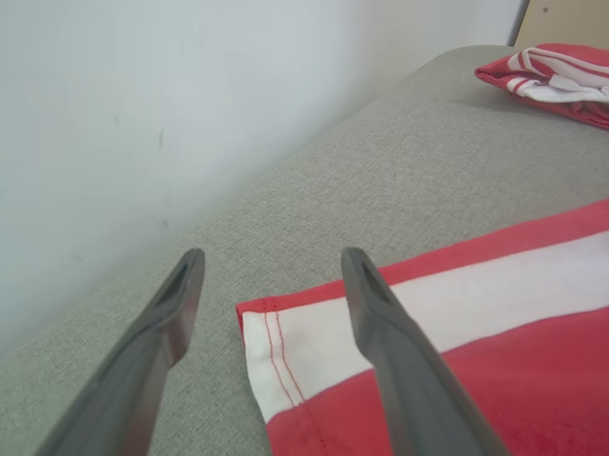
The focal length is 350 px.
Need depth of the point at (307, 132) from the camera.
A: 87.5 centimetres
B: 52.4 centimetres
B: 52.4 centimetres
Give the 3D distance separating the point at (8, 144) and the point at (307, 132).
A: 23.1 centimetres
B: 14.2 centimetres
C: 37.6 centimetres
C: 37.6 centimetres
What's the distance between the point at (57, 5) and the point at (336, 58)?
A: 14.7 centimetres
B: 9.4 centimetres
C: 36.6 centimetres
D: 23.2 centimetres
C: 36.6 centimetres
